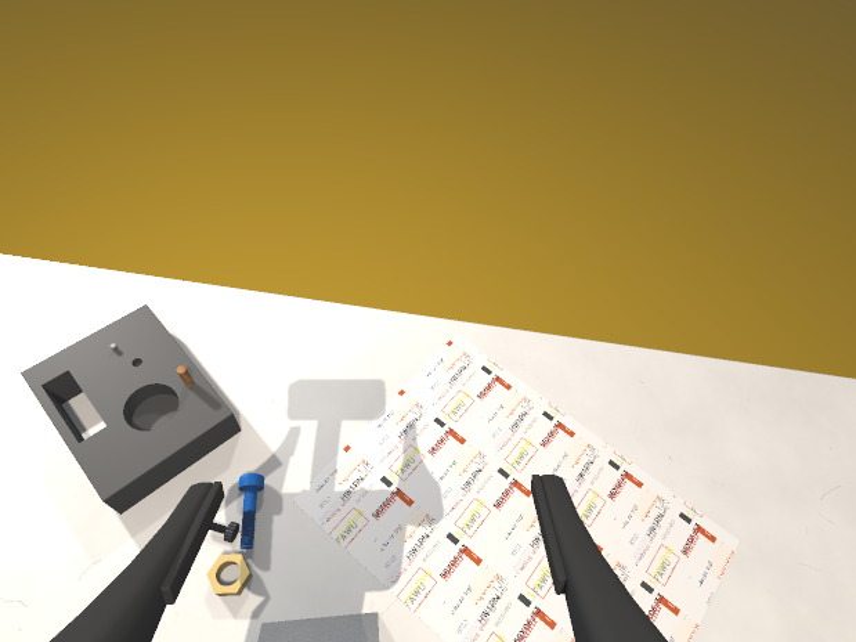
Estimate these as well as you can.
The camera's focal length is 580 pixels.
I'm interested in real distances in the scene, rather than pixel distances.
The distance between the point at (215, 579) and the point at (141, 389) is 158 mm.
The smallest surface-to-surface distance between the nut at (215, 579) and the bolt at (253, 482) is 5 mm.
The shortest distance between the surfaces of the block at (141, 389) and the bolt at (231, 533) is 47 mm.
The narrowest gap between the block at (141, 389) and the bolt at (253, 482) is 37 mm.
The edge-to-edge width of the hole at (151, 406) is 40 mm.
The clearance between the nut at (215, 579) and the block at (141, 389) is 78 mm.
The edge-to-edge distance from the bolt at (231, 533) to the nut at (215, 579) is 10 mm.
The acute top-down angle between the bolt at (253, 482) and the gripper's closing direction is 86 deg.
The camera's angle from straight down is 34 deg.
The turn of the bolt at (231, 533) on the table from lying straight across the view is 15 deg.
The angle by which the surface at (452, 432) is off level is 0 deg.
